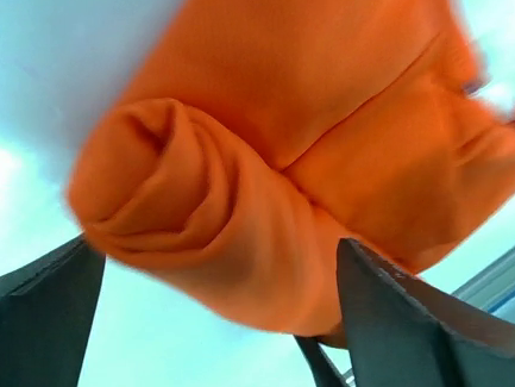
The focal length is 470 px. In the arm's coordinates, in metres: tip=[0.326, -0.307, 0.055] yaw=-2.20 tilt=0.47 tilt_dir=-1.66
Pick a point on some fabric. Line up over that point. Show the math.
Fabric: pixel (296, 116)
Where the gripper would land: (220, 245)
Gap right in the picture ~ 0.040 m
Gap up in the picture ~ 0.024 m
Picture right, in the arm's axes = (cos(yaw), sin(yaw)) = (cos(-2.20), sin(-2.20)) = (-0.589, -0.808)
Picture up, in the arm's axes = (-sin(yaw), cos(yaw)) = (0.808, -0.589)
Move = gap right * picture right + gap up * picture up = 0.040 * (-0.589, -0.808) + 0.024 * (0.808, -0.589) = (-0.004, -0.046) m
New position = tip + move = (0.326, -0.307) + (-0.004, -0.046) = (0.322, -0.353) m
Length of the move = sqrt((-0.004)**2 + (-0.046)**2) = 0.046 m
Already lined up (within 0.02 m)? 0.046 >= 0.02, so no
